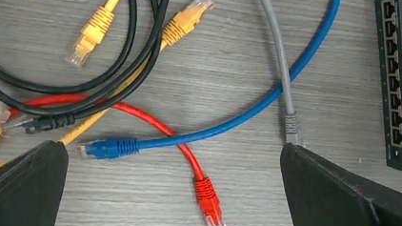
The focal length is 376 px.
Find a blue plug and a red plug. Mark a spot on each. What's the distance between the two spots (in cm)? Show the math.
Blue plug: pixel (105, 149), depth: about 25.4 cm
Red plug: pixel (208, 207), depth: about 27.5 cm
Difference across the image: about 8.4 cm
Depth difference = 27.5 - 25.4 = 2.1 cm
Straight-line distance = sqrt(difference across the image^2 + depth difference^2) = sqrt(8.4^2 + 2.1^2) = 8.7 cm
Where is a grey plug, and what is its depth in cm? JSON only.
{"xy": [291, 129], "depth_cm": 28.0}
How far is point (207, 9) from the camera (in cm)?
26.0
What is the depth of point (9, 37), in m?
0.246
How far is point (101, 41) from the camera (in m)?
0.258
